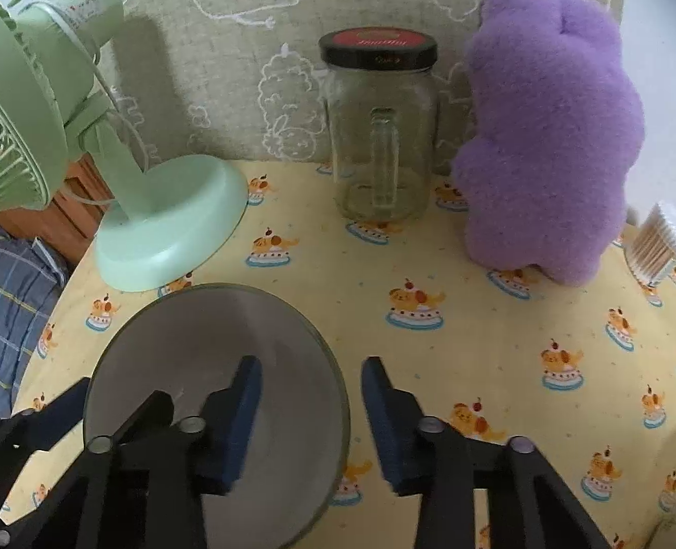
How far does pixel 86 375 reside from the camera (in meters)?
0.18

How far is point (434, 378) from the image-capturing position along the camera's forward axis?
6.82 inches

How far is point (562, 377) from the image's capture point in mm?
162

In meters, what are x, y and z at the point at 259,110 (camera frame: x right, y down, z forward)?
(-0.073, -0.161, 0.269)

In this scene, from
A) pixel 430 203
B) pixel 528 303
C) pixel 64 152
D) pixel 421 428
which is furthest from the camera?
pixel 430 203

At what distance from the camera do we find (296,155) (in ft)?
1.01

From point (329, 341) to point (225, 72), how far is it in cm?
25.7

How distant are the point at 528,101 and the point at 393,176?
102mm

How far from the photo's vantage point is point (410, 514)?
0.13m

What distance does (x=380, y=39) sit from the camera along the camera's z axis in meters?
0.14

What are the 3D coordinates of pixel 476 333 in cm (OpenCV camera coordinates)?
(9.1, 3.7, 18.7)

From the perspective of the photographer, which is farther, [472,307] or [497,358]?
[472,307]

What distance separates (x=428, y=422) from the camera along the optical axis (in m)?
0.08

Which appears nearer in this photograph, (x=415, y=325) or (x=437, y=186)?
(x=415, y=325)

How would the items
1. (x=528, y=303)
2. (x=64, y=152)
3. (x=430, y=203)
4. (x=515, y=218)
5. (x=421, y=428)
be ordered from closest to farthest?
(x=421, y=428), (x=64, y=152), (x=515, y=218), (x=528, y=303), (x=430, y=203)

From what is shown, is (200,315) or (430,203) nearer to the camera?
(200,315)

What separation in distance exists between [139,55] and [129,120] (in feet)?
0.32

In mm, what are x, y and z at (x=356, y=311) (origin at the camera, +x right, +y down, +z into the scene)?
(12, 24, 203)

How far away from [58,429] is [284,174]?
10.83 inches

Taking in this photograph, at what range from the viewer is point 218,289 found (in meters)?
0.14

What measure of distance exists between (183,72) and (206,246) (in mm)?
185

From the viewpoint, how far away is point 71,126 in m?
0.14

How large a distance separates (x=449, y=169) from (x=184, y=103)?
0.28m
